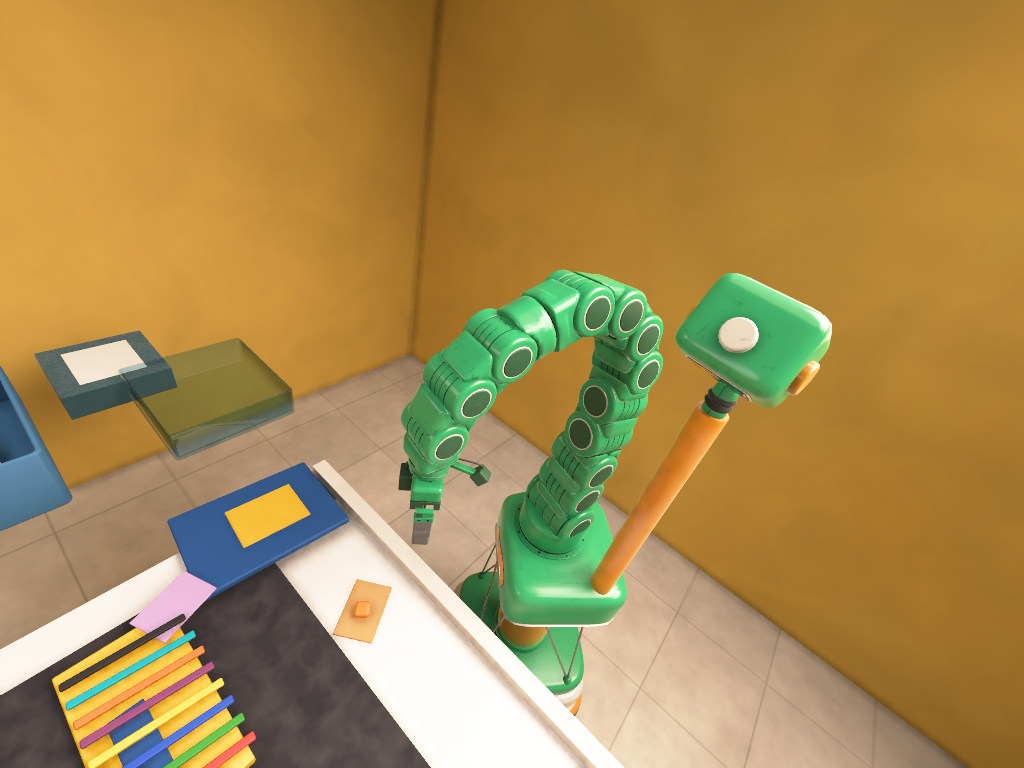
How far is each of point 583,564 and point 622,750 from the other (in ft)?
3.171

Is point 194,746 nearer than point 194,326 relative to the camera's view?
Yes

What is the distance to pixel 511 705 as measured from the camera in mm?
917

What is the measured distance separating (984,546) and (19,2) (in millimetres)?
3191

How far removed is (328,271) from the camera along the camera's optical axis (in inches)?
86.46

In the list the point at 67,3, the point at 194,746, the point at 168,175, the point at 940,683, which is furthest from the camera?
the point at 940,683

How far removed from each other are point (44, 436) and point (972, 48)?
3.140 meters

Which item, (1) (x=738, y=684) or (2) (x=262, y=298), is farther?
(2) (x=262, y=298)

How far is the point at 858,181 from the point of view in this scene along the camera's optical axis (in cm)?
126.7

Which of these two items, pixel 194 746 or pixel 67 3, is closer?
pixel 194 746

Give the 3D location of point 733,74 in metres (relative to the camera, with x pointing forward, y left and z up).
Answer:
(1.360, -0.702, 0.981)

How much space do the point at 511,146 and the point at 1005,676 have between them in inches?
107.87

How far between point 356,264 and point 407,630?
6.178 feet

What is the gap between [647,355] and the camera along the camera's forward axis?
0.783m

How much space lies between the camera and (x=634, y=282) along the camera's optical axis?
5.949 feet

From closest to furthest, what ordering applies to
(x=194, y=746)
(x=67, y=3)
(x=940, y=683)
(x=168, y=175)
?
(x=194, y=746) < (x=67, y=3) < (x=168, y=175) < (x=940, y=683)

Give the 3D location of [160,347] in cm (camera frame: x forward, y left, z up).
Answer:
(178.0, 145.9, 15.2)

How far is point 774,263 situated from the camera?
147.3 cm

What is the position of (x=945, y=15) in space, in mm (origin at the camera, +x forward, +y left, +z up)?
(1061, -1072, 911)

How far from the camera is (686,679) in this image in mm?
1712

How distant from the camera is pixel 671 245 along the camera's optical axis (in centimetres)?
166.5

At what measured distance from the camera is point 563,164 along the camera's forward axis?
1.823 meters

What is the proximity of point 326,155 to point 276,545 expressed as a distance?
65.05 inches
